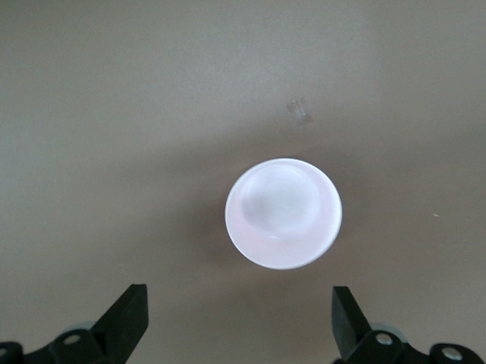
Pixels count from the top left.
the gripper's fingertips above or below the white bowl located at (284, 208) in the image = below
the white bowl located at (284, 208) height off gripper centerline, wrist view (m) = 0.004 up
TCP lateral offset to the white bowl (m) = 0.038 to the right
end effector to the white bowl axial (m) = 0.203
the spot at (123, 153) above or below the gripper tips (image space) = above
